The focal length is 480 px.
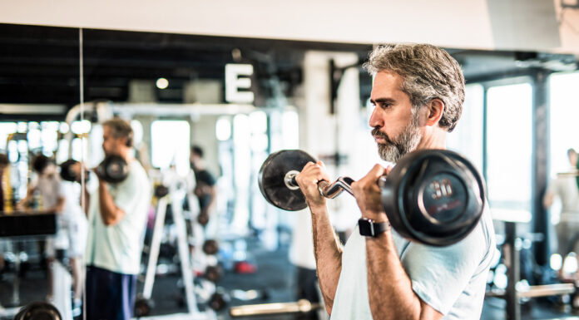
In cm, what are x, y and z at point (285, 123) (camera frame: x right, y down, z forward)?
(-4, -41, 538)

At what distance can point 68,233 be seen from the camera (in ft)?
9.20

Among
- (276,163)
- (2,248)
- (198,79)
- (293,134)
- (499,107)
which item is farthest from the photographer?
(198,79)

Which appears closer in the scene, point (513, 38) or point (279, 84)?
point (513, 38)

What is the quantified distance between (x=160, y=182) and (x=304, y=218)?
130 cm

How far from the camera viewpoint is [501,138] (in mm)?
4176

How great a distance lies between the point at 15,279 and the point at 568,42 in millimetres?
3981

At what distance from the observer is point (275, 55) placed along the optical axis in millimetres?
3611

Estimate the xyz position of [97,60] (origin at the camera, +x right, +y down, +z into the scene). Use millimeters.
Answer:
(-1397, -727, 3529)

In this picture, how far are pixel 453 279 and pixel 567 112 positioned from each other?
11.4ft

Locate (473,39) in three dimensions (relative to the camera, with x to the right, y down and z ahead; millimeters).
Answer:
(1234, -808, 3244)

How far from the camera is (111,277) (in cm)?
292

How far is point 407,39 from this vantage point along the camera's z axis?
10.2ft

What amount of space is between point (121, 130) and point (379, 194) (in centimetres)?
247

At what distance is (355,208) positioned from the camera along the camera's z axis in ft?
13.7

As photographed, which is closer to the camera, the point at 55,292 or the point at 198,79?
the point at 55,292

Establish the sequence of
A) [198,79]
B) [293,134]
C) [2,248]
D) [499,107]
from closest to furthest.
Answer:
[2,248] < [499,107] < [293,134] < [198,79]

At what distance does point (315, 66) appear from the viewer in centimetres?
397

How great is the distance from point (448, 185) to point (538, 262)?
3.87 m

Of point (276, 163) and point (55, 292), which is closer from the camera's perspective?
point (276, 163)

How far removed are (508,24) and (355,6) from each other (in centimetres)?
113

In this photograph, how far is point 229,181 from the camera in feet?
22.6

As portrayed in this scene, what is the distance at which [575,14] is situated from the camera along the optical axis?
3.45 meters
